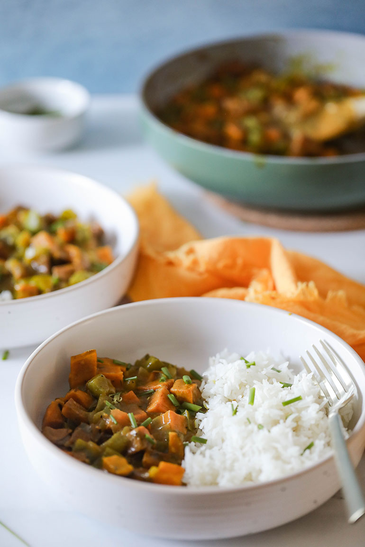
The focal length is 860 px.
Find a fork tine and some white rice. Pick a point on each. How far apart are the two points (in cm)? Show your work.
Fork tine: at (329, 373), depth ~ 51.2 cm
White rice: at (256, 423), depth ~ 47.7 cm
Offset in the image plane ~ 5.2 cm
Depth offset = 51.2 - 47.7 = 3.5 cm
Total distance = sqrt(offset in the image plane**2 + depth offset**2) = sqrt(5.2**2 + 3.5**2) = 6.3 cm
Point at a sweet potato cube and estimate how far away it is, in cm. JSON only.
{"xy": [82, 368], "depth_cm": 52.4}
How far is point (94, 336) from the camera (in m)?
0.549
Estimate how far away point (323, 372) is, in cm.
51.7
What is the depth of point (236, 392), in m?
0.509
